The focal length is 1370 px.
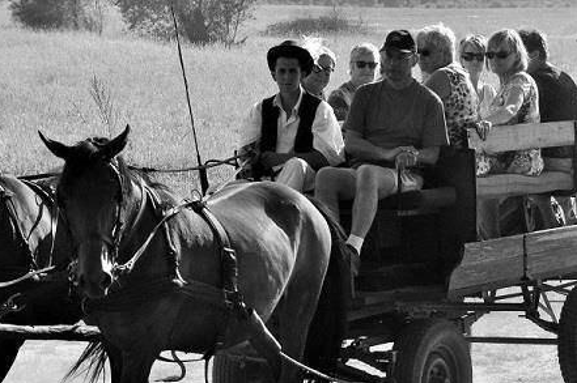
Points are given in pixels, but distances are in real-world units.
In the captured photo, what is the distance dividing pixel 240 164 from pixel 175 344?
2.47m

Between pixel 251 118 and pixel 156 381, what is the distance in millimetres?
2136

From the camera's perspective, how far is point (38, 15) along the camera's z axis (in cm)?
5940

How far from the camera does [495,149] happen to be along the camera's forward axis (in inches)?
323

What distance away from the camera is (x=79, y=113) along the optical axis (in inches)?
892

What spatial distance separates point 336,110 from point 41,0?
51.4 meters

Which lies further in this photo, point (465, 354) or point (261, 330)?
point (465, 354)

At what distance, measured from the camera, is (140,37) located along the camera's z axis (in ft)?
162

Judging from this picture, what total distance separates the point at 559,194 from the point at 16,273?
12.6 feet

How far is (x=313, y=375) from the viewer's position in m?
7.36

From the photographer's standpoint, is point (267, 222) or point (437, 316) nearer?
point (267, 222)

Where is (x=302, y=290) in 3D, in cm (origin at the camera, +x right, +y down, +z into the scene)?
(8, 53, 726)

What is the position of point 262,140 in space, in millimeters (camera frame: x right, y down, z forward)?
(-156, -304, 8192)

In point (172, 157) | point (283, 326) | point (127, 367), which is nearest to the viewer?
point (127, 367)

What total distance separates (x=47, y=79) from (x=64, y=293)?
22.2 m

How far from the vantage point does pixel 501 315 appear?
13377 millimetres

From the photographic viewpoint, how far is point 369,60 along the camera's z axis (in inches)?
393

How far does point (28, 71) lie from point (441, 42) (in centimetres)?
2239

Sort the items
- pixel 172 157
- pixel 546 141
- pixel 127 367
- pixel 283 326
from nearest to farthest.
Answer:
pixel 127 367 < pixel 283 326 < pixel 546 141 < pixel 172 157

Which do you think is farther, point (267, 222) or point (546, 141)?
point (546, 141)

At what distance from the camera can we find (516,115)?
8985mm

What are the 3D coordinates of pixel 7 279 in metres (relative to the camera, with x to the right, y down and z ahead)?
(-1.41, 0.44, 6.85)

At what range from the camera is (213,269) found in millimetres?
6503
